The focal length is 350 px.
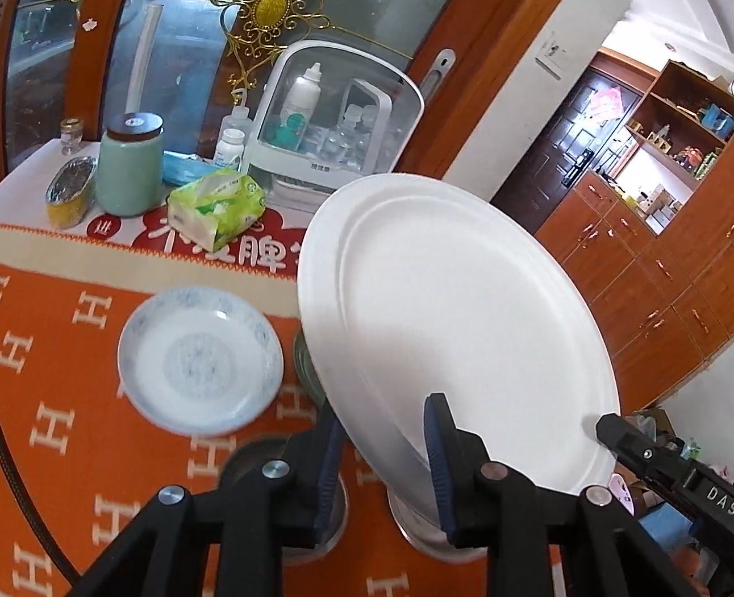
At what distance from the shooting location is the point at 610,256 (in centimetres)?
167.2

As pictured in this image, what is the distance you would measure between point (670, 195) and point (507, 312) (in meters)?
2.148

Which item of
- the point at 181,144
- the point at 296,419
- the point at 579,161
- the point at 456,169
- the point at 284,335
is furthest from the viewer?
the point at 579,161

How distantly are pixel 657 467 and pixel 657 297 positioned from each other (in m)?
1.843

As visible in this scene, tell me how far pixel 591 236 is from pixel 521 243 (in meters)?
2.055

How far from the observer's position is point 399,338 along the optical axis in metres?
0.160

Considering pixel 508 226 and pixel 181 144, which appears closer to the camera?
pixel 508 226

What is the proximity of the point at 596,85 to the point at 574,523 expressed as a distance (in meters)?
3.572

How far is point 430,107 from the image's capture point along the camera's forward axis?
2.126 ft

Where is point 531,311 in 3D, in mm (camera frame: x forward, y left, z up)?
(219, -111, -8)

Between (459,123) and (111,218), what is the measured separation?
0.683m

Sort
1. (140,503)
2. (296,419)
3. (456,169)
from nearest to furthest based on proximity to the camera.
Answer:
(140,503) < (296,419) < (456,169)

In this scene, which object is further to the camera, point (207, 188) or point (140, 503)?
point (207, 188)

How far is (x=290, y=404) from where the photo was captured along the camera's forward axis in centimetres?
36.2

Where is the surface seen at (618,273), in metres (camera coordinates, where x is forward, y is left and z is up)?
(1.611, -1.421, 0.164)

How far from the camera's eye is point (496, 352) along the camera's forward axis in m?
0.188

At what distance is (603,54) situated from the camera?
205.5 centimetres

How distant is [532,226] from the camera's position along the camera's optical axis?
2849 mm

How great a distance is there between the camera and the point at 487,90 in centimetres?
61.0

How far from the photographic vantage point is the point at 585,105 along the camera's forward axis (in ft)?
7.729

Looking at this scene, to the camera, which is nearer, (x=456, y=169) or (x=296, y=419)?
(x=296, y=419)

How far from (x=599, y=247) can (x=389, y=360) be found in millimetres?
2141

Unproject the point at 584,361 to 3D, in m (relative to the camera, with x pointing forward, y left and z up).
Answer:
(0.208, -0.153, -0.043)
